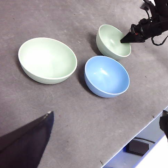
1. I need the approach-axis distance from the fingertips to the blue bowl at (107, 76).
361 mm in the pointing direction.
